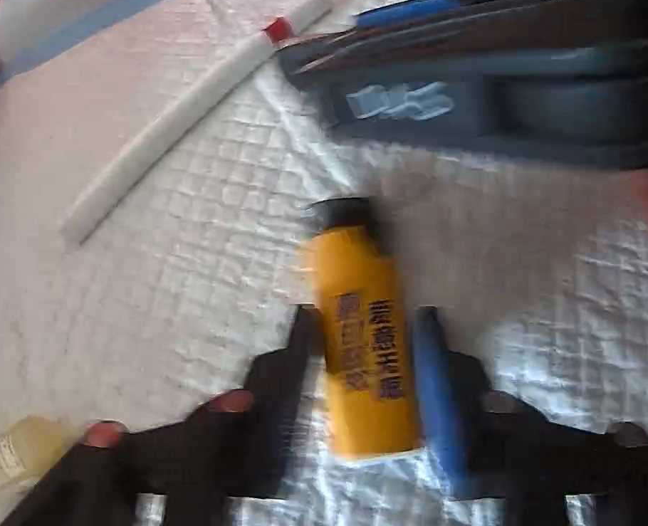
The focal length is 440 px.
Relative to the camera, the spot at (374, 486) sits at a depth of 11.2 cm.
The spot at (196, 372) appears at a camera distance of 12.9 cm.
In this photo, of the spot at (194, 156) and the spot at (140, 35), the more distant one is the spot at (140, 35).
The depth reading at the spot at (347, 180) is 15.2 cm.
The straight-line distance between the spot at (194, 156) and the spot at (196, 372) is 8.2 cm.
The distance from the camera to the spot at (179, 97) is 16.3 cm.
